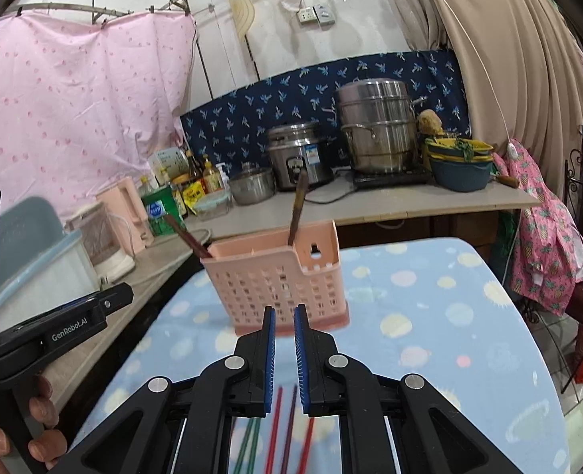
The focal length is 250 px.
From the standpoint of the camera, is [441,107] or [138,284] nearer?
[138,284]

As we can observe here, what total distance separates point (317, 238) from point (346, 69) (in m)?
0.983

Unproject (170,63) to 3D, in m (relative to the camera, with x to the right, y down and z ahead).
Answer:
(-0.622, -0.935, 0.953)

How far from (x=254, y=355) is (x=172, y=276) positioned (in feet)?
1.992

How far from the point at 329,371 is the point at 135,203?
2.599 feet

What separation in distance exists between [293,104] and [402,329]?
3.519ft

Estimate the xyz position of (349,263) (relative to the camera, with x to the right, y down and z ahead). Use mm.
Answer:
(121, 54, 501)

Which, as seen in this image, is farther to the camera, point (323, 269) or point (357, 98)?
point (357, 98)

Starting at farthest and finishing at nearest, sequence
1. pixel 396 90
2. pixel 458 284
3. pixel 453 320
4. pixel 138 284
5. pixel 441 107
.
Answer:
1. pixel 441 107
2. pixel 396 90
3. pixel 138 284
4. pixel 458 284
5. pixel 453 320

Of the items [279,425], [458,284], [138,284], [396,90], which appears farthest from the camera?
[396,90]

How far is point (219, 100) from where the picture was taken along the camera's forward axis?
110.0 cm

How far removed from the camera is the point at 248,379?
0.069 m

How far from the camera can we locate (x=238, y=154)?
1262mm

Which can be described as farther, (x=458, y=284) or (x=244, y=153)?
(x=244, y=153)

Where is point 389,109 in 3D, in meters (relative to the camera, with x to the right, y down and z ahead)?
(0.313, -0.410, 0.668)

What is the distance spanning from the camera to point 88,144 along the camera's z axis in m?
0.624

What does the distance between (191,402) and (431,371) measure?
0.945ft

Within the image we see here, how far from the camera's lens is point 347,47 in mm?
959

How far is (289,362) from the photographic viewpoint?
1.010ft

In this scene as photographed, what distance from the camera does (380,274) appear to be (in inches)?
17.26

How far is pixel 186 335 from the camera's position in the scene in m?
0.404

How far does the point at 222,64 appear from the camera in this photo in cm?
109.4

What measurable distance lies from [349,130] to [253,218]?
44.0 centimetres
